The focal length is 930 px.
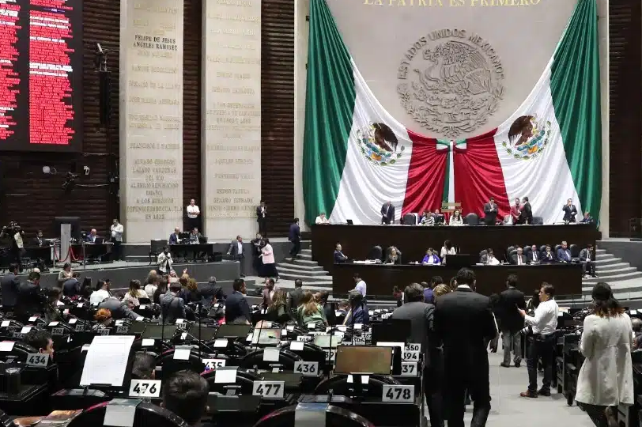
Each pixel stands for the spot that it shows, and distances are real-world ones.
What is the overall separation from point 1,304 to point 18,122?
6.81m

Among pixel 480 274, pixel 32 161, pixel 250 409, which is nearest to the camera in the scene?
pixel 250 409

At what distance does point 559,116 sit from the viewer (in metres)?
21.5

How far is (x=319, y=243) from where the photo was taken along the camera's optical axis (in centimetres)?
1896

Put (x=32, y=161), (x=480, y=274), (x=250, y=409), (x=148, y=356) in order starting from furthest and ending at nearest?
(x=32, y=161) > (x=480, y=274) > (x=148, y=356) > (x=250, y=409)

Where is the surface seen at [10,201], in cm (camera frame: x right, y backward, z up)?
(-614, -1945, 25)

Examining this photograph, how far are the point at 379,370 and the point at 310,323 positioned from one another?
3.89 metres

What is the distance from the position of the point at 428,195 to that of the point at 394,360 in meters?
16.7

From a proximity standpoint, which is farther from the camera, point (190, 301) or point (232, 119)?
point (232, 119)

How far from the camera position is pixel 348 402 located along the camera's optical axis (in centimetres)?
409

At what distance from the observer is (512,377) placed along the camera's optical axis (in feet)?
37.7

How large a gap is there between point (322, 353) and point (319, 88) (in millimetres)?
16659

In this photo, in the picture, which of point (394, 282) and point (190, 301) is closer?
point (190, 301)

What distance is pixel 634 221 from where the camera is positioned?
21.3m

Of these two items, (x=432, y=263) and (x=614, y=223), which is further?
(x=614, y=223)

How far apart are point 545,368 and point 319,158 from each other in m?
12.6

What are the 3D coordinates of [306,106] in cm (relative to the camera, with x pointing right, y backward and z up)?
(-33, -2207, 252)

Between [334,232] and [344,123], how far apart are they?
4101 millimetres

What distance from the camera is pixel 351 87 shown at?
22230mm

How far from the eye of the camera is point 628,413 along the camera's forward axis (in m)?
7.34

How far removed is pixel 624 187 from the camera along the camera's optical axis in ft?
70.6

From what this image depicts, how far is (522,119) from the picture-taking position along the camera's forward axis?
21.9 meters

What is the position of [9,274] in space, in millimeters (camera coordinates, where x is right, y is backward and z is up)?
(-5331, -16854, -1056)
